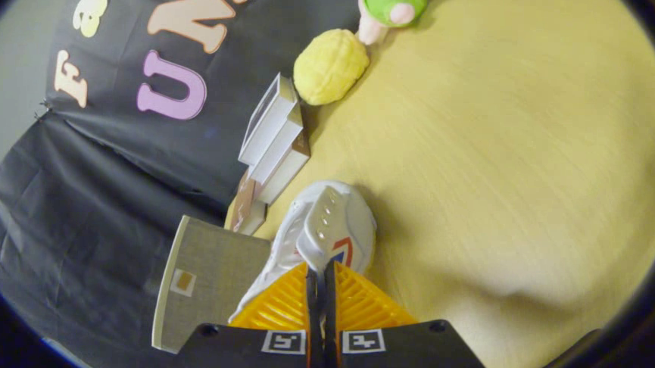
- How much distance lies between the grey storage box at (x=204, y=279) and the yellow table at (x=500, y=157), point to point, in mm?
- 375 millimetres
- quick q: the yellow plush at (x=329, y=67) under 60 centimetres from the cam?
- yes
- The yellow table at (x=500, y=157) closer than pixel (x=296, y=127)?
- yes
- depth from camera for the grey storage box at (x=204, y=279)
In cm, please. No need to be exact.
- 29 centimetres
